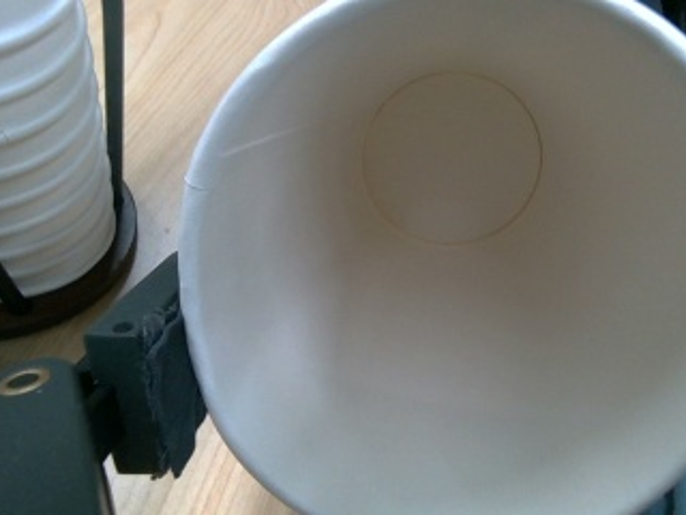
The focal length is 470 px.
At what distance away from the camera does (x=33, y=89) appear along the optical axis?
0.446 feet

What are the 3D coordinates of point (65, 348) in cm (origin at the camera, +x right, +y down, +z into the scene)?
(-11.6, 3.8, 20.3)

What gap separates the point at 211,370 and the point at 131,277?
0.582 feet

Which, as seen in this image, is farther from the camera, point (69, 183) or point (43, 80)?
point (69, 183)

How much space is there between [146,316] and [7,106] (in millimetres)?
107

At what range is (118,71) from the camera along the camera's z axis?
7.13 inches

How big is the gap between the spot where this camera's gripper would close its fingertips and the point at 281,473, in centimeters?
5.6

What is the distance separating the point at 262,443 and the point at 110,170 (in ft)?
0.573

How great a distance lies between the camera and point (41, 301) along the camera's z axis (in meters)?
0.199

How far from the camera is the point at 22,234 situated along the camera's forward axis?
17.0cm

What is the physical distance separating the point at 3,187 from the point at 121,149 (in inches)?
2.60

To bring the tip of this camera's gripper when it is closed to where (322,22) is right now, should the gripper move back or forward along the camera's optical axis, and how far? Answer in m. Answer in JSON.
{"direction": "back", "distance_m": 0.051}

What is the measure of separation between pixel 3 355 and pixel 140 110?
160 mm

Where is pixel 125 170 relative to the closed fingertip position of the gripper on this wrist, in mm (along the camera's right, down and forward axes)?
(-136, -49, 152)

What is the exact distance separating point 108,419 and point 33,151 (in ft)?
0.399

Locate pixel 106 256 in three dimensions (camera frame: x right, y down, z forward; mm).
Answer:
(-107, 0, 218)

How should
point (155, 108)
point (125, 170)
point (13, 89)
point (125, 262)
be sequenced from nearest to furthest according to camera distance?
point (13, 89) < point (125, 262) < point (125, 170) < point (155, 108)

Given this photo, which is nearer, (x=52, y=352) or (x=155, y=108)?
(x=52, y=352)

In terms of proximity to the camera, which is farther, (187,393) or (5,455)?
(187,393)

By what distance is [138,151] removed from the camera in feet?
0.893

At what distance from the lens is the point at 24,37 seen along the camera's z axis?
12.5 centimetres

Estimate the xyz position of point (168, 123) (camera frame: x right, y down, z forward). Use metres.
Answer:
(-0.106, -0.082, 0.291)

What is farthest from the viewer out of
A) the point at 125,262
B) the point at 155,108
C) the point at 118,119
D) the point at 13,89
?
the point at 155,108

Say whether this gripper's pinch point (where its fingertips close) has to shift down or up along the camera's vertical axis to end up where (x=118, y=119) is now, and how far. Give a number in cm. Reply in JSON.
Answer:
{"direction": "up", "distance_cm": 5.9}

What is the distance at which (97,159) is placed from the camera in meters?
0.184

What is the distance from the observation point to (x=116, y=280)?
222 mm

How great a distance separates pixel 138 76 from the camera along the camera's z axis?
307 mm
